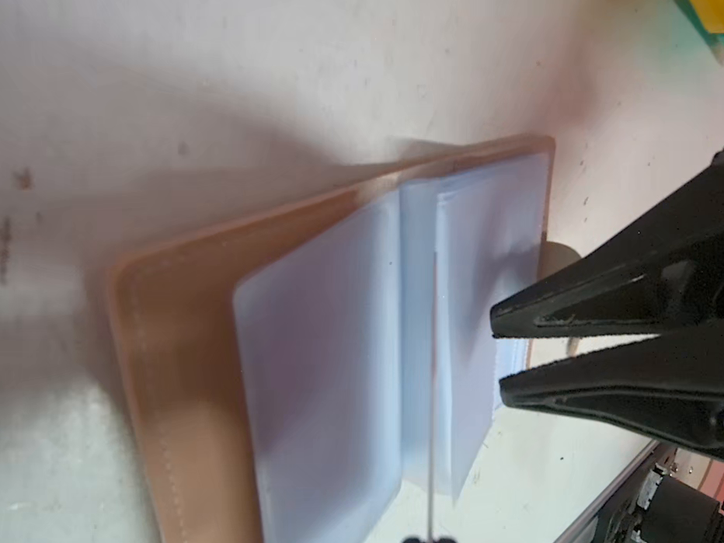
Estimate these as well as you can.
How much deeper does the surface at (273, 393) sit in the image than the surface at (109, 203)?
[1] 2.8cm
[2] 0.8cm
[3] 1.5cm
1
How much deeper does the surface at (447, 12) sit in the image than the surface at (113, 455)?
2.1cm
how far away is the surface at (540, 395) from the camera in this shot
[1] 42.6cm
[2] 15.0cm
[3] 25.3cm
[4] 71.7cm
2
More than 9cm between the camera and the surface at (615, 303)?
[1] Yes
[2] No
1
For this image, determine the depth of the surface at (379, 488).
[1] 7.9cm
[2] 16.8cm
2
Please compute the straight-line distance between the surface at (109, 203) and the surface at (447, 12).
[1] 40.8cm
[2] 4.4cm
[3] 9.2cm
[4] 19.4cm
3
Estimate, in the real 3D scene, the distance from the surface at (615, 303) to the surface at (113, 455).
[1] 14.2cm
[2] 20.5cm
1
